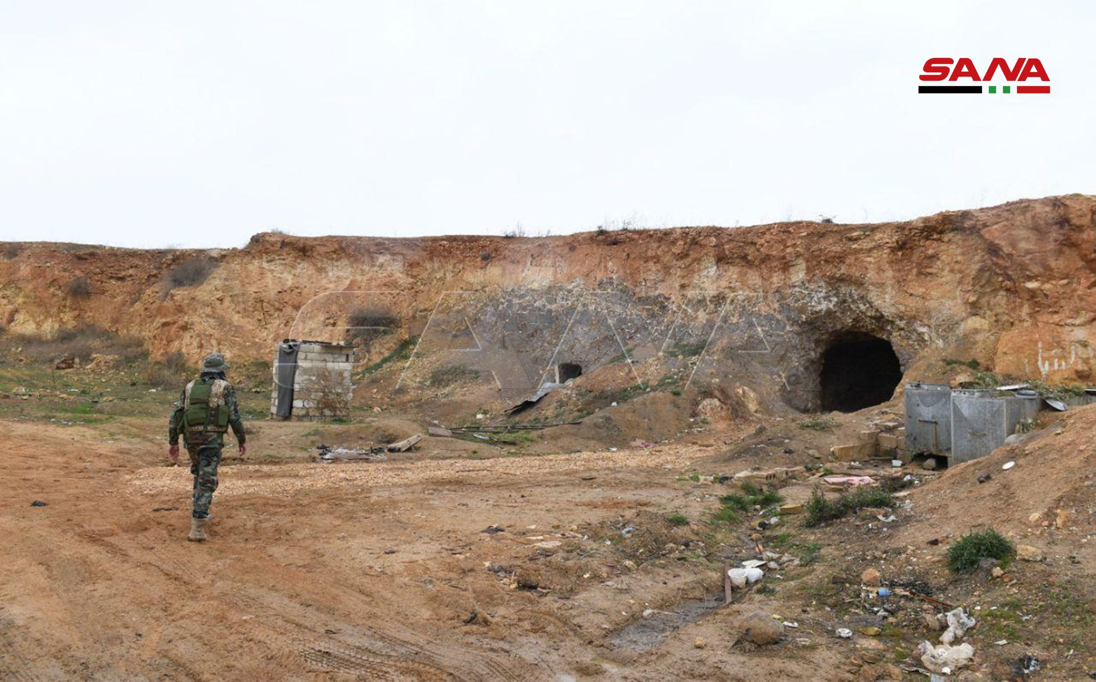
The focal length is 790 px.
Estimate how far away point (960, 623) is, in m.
4.98
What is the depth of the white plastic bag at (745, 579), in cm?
661.3
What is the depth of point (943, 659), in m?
4.65
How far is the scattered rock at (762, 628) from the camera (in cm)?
507.0
